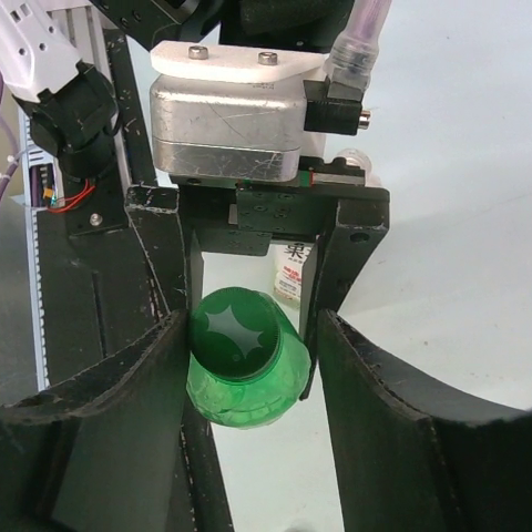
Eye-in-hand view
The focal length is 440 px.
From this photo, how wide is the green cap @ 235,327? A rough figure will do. 28 millimetres
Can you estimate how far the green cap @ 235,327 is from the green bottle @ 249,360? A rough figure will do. 11 millimetres
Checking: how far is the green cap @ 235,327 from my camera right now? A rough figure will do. 135 millimetres
